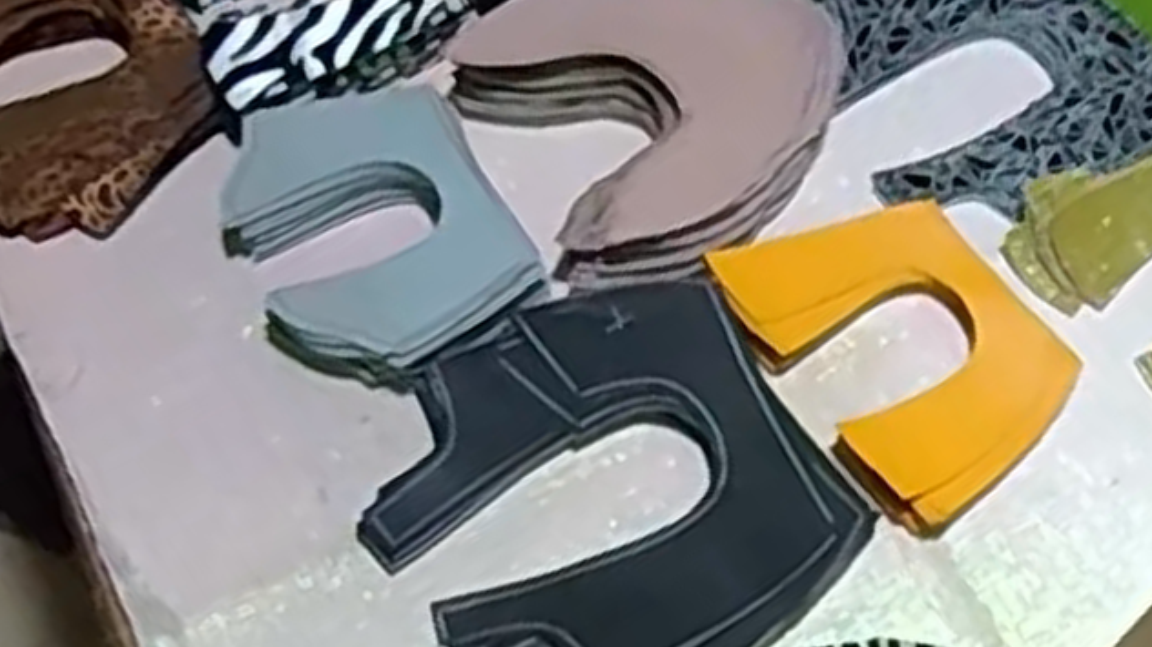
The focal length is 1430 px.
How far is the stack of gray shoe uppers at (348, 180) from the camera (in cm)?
68.9
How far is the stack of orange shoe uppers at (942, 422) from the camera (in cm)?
68.9
